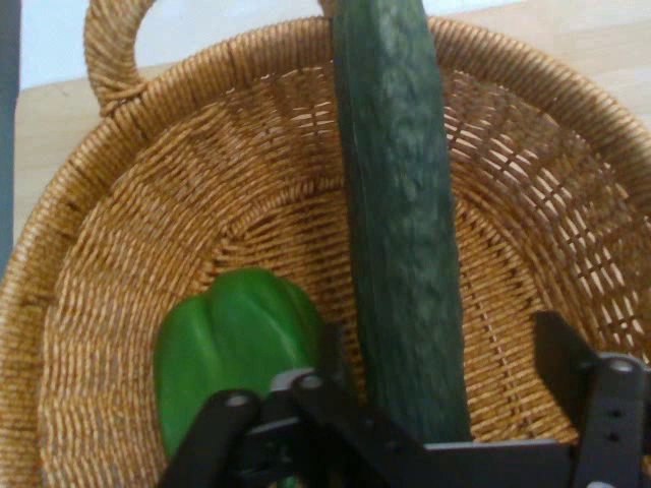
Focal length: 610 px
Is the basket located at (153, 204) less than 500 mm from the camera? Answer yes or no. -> yes
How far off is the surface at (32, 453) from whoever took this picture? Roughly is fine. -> 227 mm
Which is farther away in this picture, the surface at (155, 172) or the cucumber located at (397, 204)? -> the surface at (155, 172)
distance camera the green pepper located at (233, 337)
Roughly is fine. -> 226 mm
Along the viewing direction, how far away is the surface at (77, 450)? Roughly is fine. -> 240 mm
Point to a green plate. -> green plate not visible
